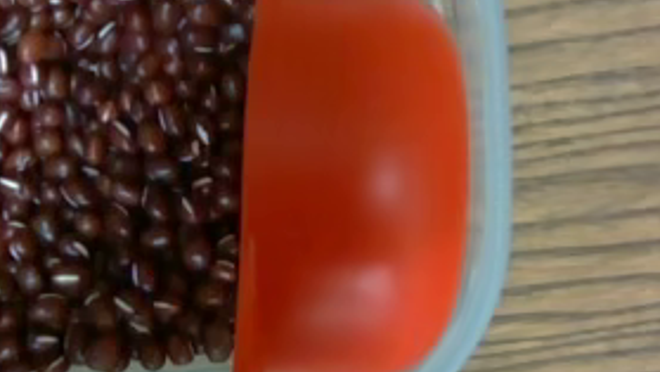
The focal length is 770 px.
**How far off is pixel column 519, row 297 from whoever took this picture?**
229 millimetres

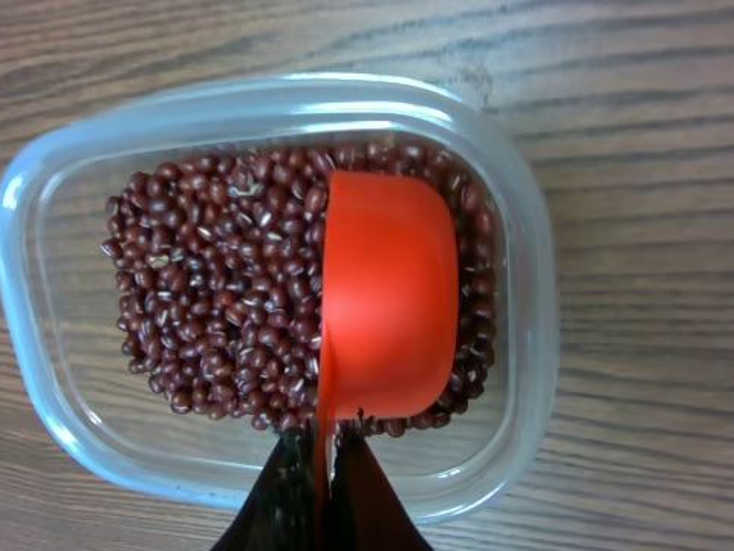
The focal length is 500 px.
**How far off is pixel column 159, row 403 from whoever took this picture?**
237 millimetres

